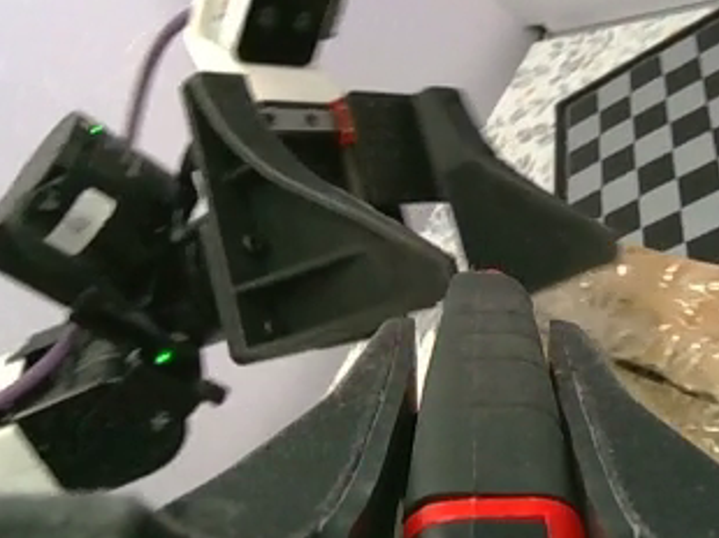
Quick one: the spot at pixel (495, 297) or the spot at pixel (207, 91), which is farther out from the camera? Reply in plain English.
Looks like the spot at pixel (207, 91).
Along the viewing direction, how far away is the spot at pixel (260, 342)? Give it in centimeters. Reply in plain English.
About 31.1 cm.
Distance of the spot at pixel (61, 281) from the lens? Give it in centimeters. Reply in plain English.
The depth is 38.8 cm.
